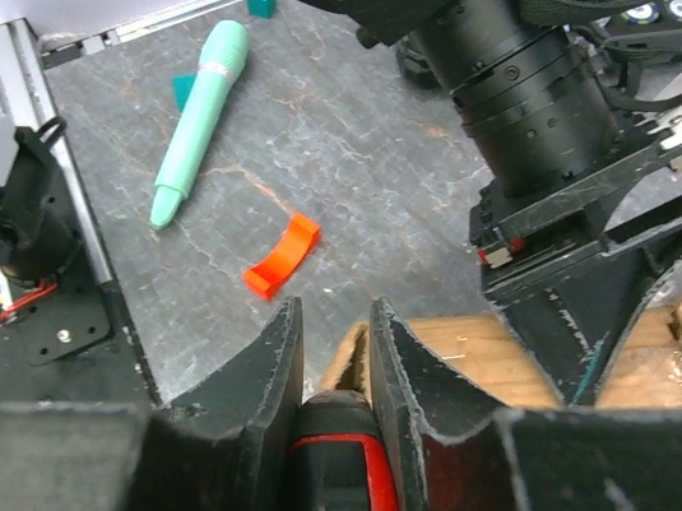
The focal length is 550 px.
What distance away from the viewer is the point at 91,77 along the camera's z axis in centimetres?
58.6

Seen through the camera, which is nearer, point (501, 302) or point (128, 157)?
point (501, 302)

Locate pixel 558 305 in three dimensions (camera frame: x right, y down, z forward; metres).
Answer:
(0.092, 0.021, 0.231)

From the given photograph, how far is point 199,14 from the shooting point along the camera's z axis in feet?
2.053

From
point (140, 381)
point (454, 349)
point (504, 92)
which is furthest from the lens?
point (140, 381)

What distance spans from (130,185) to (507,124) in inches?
16.02

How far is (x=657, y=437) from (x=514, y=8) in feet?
0.682

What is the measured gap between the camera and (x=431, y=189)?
0.524 m

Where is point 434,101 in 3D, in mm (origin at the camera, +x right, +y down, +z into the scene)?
(97, -160, 569)

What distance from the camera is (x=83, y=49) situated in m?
0.633

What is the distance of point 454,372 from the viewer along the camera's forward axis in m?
0.094

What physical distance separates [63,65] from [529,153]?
21.80 inches

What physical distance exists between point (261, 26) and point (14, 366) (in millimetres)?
425

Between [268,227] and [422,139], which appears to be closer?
[268,227]

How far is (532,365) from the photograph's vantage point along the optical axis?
25.0 cm

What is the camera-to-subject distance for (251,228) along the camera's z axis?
1.665 ft

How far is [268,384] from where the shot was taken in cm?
8.7

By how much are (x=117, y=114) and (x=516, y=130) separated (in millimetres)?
465

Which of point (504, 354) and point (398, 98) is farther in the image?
point (398, 98)

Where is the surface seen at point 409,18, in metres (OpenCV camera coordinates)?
(0.025, -0.088, 0.201)

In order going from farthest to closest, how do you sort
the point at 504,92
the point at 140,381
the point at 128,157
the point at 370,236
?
1. the point at 128,157
2. the point at 370,236
3. the point at 140,381
4. the point at 504,92

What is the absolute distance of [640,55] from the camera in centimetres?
53.4

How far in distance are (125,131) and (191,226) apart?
0.135 meters
